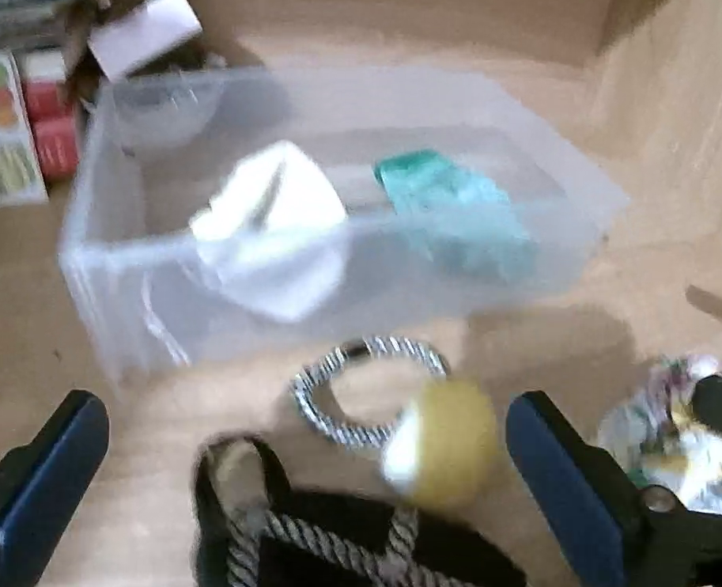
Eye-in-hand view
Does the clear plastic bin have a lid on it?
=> No, it's open.
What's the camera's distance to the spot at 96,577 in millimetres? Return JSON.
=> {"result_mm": 132}
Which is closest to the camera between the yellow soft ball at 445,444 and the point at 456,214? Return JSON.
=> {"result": "yellow soft ball"}
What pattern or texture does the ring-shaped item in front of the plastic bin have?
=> It has a twisted, rope-like texture in black and white or grey.
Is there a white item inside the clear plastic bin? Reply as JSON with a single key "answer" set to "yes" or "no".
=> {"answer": "yes"}
